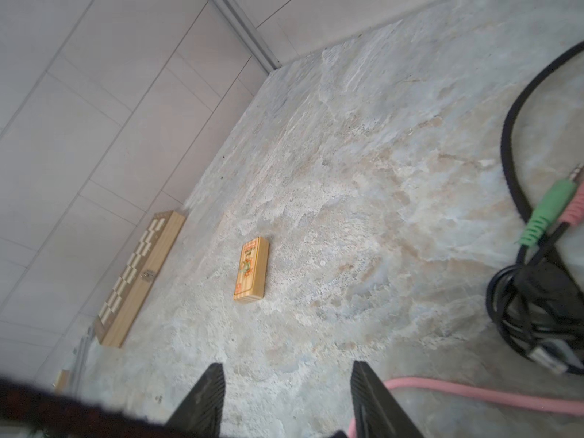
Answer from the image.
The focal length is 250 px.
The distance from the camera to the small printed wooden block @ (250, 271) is 0.235 m.
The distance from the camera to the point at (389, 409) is 0.064 m.
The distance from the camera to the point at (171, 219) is 0.464 m.
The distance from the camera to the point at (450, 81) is 0.209 m.
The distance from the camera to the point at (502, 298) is 0.110 m.
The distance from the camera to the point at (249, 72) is 0.615 m.
